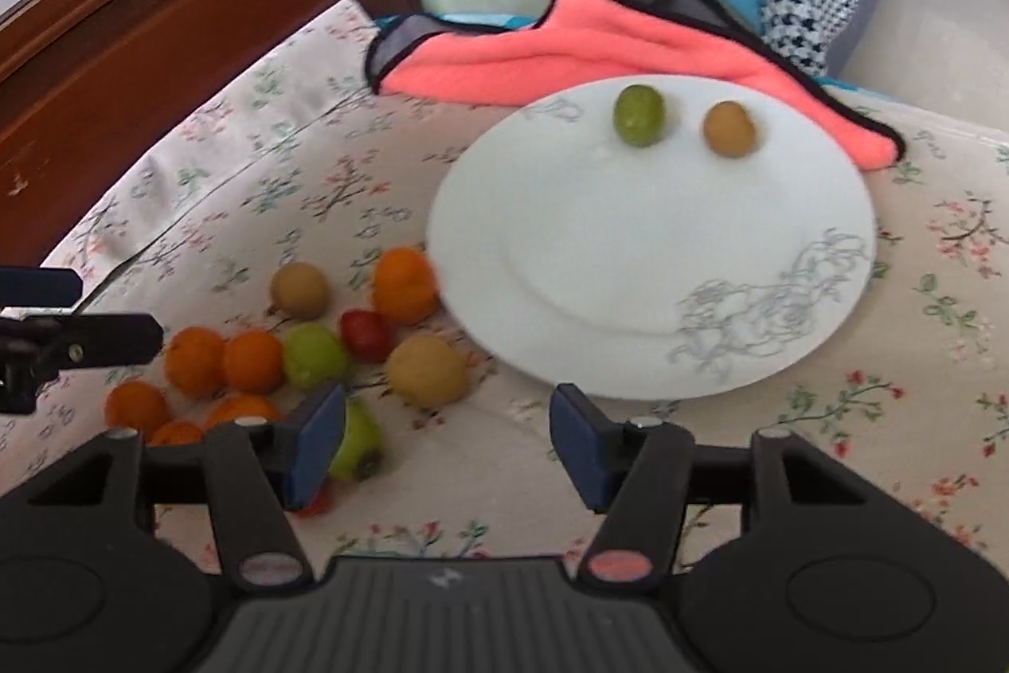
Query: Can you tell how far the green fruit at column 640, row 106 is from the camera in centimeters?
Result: 27.8 centimeters
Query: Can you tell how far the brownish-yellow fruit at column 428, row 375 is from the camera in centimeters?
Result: 21.4 centimeters
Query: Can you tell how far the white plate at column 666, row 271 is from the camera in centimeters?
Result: 23.5 centimeters
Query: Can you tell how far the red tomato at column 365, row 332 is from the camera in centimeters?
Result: 24.2 centimeters
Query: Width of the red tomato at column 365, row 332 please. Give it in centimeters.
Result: 2.2 centimeters
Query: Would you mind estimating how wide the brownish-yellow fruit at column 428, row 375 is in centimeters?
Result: 3.0 centimeters
